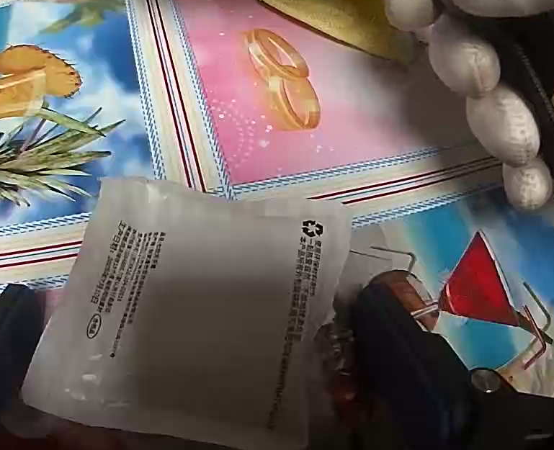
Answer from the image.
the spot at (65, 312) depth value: 11.2 cm
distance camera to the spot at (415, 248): 13.9 cm
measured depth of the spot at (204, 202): 13.2 cm
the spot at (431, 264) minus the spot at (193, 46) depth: -2.7 cm
